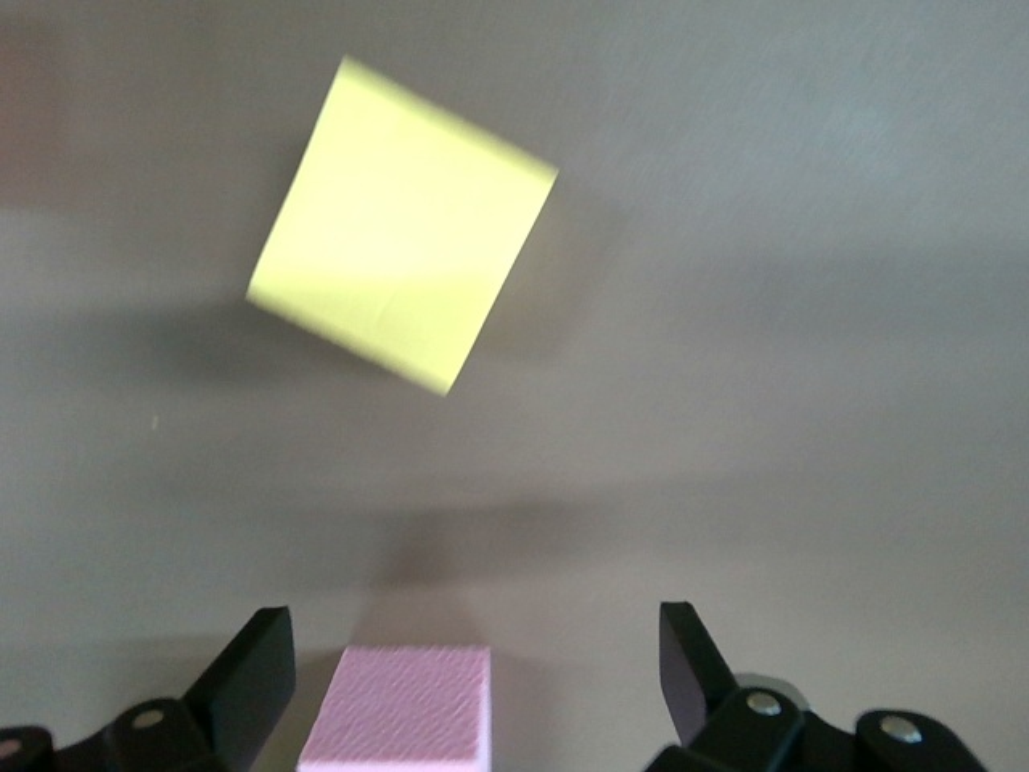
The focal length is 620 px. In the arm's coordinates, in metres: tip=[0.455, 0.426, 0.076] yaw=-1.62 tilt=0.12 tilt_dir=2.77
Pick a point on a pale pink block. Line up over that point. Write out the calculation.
Pale pink block: pixel (402, 708)
Spot straight below the gripper: (496, 497)
Offset right in the image ≈ -0.031 m
Offset up in the image ≈ -0.061 m
Image right, in the arm's axes = (cos(yaw), sin(yaw)) = (cos(-1.62), sin(-1.62)) = (-0.049, -0.999)
Image up, in the arm's axes = (-sin(yaw), cos(yaw)) = (0.999, -0.049)
Move = offset right × image right + offset up × image up = -0.031 × (-0.049, -0.999) + (-0.061) × (0.999, -0.049) = (-0.059, 0.034) m
Goal = tip + move = (0.455, 0.426) + (-0.059, 0.034) = (0.396, 0.460) m
Length of the move = √((-0.059)² + 0.034²) = 0.068 m
Lined up to begin with (within 0.02 m)? 0.068 ≥ 0.02, so no
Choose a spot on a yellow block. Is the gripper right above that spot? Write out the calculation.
Yellow block: pixel (409, 213)
Spot straight below the gripper: (496, 497)
Offset right in the image ≈ -0.016 m
Offset up in the image ≈ 0.103 m
Image right, in the arm's axes = (cos(yaw), sin(yaw)) = (cos(-1.62), sin(-1.62)) = (-0.049, -0.999)
Image up, in the arm's axes = (-sin(yaw), cos(yaw)) = (0.999, -0.049)
Move = offset right × image right + offset up × image up = -0.016 × (-0.049, -0.999) + 0.103 × (0.999, -0.049) = (0.104, 0.011) m
Goal = tip + move = (0.455, 0.426) + (0.104, 0.011) = (0.559, 0.437) m
Length of the move = √(0.104² + 0.011²) = 0.105 m
Lined up (within 0.02 m)? 0.105 ≥ 0.02, so no
